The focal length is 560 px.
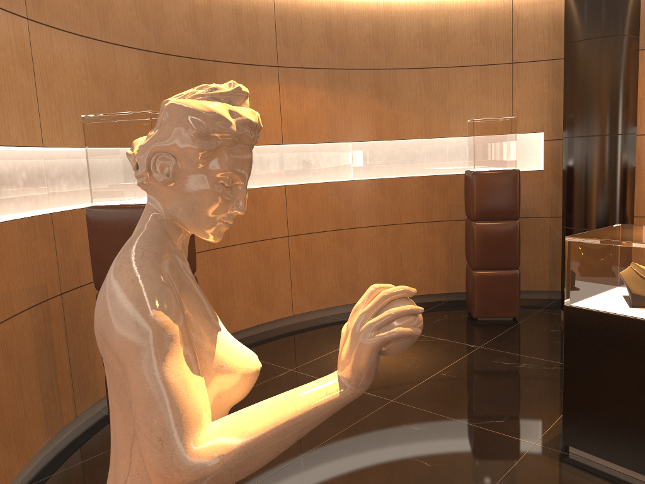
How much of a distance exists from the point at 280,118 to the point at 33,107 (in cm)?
257

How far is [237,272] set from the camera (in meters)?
5.29

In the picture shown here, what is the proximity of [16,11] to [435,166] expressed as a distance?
4.25m

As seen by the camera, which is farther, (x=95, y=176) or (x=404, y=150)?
(x=404, y=150)

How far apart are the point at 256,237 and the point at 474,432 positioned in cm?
283

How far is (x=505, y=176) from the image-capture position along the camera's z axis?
5342 millimetres

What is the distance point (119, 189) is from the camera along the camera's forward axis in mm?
3105

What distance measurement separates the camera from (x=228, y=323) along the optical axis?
5.25 metres

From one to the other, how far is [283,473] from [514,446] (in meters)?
1.34

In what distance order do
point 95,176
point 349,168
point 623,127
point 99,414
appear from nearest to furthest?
point 95,176 < point 99,414 < point 623,127 < point 349,168

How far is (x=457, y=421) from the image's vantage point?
11.6ft

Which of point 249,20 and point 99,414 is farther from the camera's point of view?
point 249,20

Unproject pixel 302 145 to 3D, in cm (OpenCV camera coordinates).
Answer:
(-20, -97, 566)

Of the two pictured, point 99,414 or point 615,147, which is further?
point 615,147

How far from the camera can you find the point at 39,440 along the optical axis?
3.24 metres

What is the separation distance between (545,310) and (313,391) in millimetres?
5585

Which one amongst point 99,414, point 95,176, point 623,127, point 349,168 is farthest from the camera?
point 349,168

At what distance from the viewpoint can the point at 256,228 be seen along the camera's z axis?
17.8 feet

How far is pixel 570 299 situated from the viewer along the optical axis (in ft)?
9.78

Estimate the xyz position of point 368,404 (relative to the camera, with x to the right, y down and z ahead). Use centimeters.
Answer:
(32, 112, 387)

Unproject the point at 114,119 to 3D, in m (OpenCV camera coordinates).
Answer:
(-1.13, -0.67, 3.05)

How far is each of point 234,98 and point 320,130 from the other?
16.1 ft

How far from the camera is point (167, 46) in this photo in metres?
4.55
